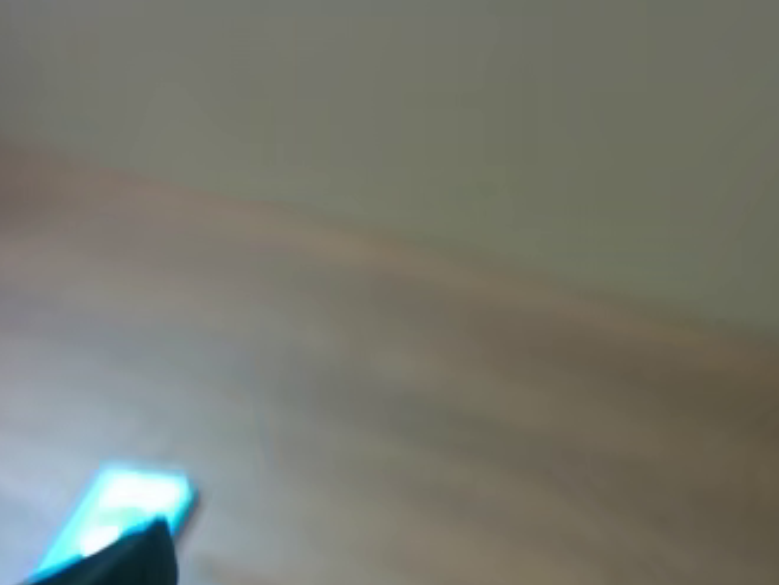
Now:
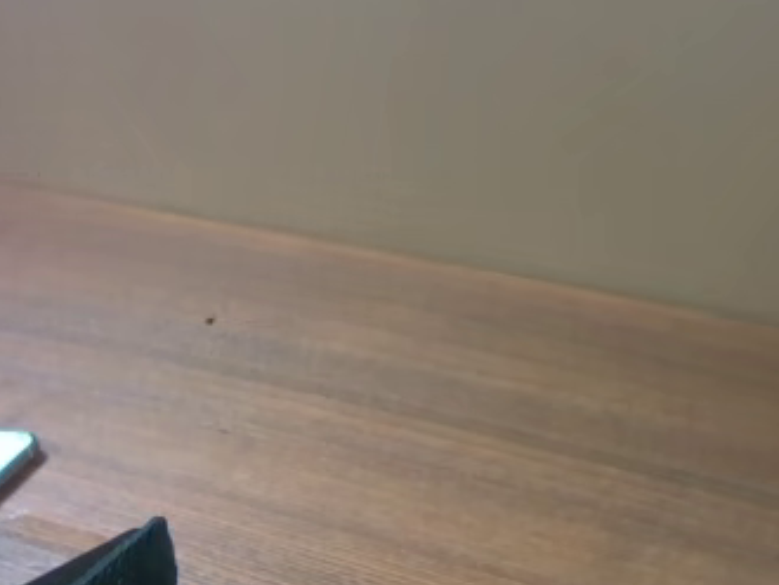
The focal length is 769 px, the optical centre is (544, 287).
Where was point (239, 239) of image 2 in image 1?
[314, 243]
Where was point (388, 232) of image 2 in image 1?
[442, 240]
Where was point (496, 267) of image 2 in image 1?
[536, 277]
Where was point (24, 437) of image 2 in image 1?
[183, 480]
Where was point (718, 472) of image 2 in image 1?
[702, 516]
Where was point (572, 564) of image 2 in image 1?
out of view
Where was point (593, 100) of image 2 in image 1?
[624, 156]
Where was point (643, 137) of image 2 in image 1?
[667, 191]
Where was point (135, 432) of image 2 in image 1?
[262, 474]
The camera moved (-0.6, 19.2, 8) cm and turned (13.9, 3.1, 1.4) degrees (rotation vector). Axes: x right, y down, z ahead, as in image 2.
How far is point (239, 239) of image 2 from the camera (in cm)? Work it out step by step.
Same point in image 1: (314, 243)
Lens distortion: small
Corrected for the turn = (314, 243) rotated by (-13.9, -3.1, -1.4) degrees = (265, 439)
Shift in y = 439 − 239 = 200 px
Pixels from centre = 439 − 287 = 152 px
Depth = (focal length × move down − pixels from centre × move ahead) ÷ shift = (769 × 19.2 − 152 × 8) ÷ 200 = (14764.8 − 1216) ÷ 200 = 13548.8 ÷ 200 = 67.7 cm
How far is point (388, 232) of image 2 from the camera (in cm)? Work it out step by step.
Same point in image 1: (442, 240)
Lens distortion: small
Corrected for the turn = (442, 240) rotated by (-13.9, -3.1, -1.4) degrees = (398, 432)
Shift in y = 432 − 232 = 200 px
Pixels from centre = 432 − 287 = 145 px
Depth = (focal length × move down − pixels from centre × move ahead) ÷ shift = (769 × 19.2 − 145 × 8) ÷ 200 = (14764.8 − 1160) ÷ 200 = 13604.8 ÷ 200 = 68.0 cm
